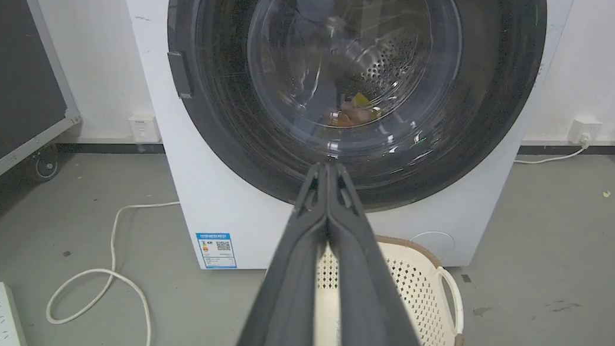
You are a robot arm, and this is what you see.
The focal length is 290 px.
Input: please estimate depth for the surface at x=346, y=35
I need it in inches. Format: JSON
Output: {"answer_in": 16.4}
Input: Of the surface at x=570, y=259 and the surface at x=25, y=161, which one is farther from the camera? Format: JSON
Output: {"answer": "surface at x=25, y=161"}
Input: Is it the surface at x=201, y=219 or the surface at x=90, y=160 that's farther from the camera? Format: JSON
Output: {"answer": "surface at x=90, y=160"}
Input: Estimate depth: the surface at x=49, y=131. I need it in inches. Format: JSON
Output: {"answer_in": 38.8}
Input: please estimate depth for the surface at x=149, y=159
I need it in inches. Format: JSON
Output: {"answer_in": 45.2}
